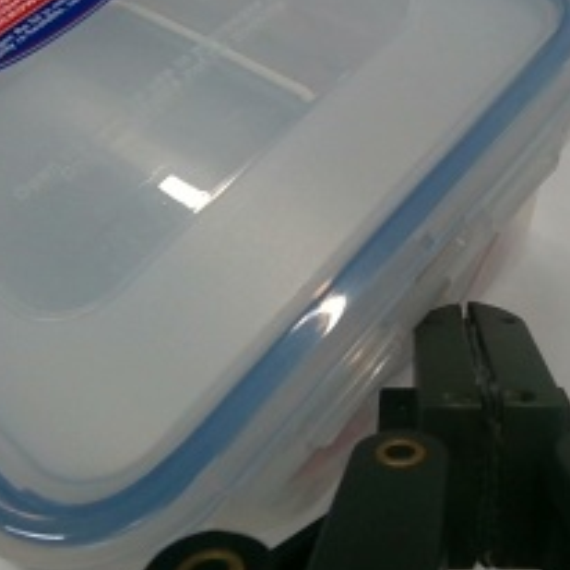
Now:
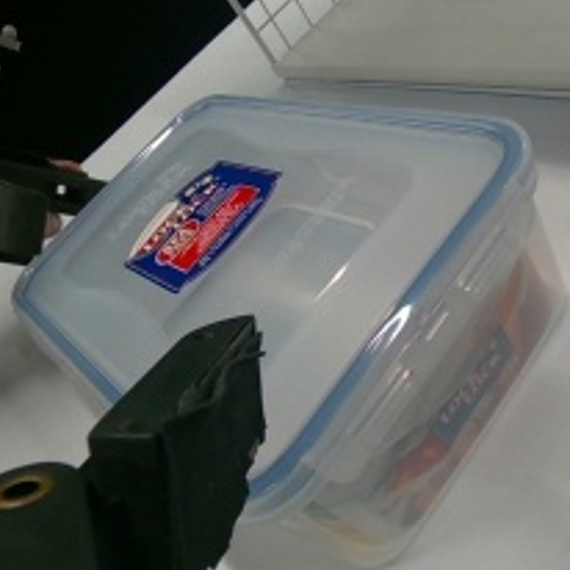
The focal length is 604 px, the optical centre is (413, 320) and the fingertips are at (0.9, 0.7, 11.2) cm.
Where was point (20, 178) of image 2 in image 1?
out of view
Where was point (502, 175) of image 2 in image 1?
[547, 61]
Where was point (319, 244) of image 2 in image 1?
[211, 100]
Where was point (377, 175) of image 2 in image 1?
[330, 4]
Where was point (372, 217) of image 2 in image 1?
[310, 79]
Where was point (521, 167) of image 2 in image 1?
out of view
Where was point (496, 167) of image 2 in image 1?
[542, 43]
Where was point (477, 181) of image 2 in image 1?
[507, 62]
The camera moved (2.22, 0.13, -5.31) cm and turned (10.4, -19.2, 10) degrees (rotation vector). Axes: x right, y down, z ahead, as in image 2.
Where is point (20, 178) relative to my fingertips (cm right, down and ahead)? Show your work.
Same point in image 1: out of view, so can't triangulate
Depth by eye ≈ 28.3 cm
Right of the camera ≈ -18.6 cm
Down from the camera ≈ -6.7 cm
Offset = (right, down, depth) − fingertips = (-18.6, -6.7, 28.3) − (0.9, 0.7, 11.2) = (-19.5, -7.4, 17.1) cm
Between the fingers? no
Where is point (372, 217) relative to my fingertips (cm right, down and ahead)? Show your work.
Same point in image 1: (310, 79)
Lens distortion: small
Corrected for the turn = (310, 79) rotated by (-10.4, 19.2, -10) degrees = (485, 203)
Disparity in x = 485 − 372 = 113 px
Pixels from centre = 485 − 413 = 72 px
Depth = (focal length × move right − pixels from centre × move ahead) / disparity = (604 × 2.22 − 72 × (-5.31)) / 113 = (1340.88 − (-382.32)) / 113 = 1723.2 / 113 = 15.2 cm
Right of the camera = (x − centre x) × depth / focal length = (372 − 413) × 15.2 / 604 = -1.0 cm
Down from the camera = (y − centre y) × depth / focal length = (217 − 320) × 15.2 / 604 = -2.6 cm
Offset = (right, down, depth) − fingertips = (-1.0, -2.6, 15.2) − (0.9, 0.7, 11.2) = (-1.9, -3.3, 4.0) cm
Between the fingers? no
